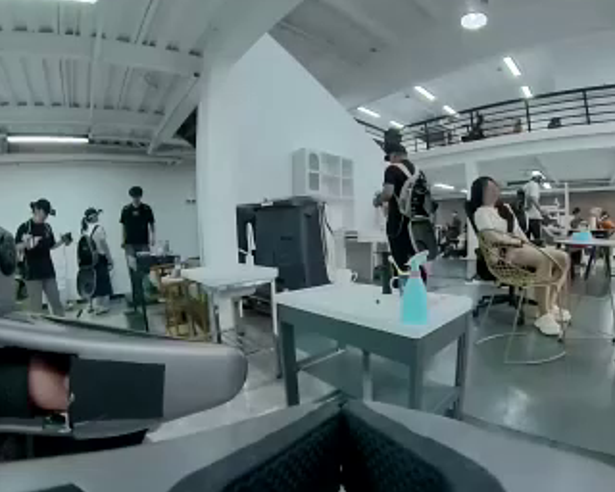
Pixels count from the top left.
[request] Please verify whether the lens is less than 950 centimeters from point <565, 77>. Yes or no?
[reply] yes
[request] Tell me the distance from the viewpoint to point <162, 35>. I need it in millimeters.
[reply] 2231 millimeters, roughly.
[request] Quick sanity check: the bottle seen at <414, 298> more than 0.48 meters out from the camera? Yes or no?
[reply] yes
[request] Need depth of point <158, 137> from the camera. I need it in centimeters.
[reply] Around 410.7 centimeters.
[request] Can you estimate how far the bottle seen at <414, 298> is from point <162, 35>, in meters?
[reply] It comes to 3.014 meters.
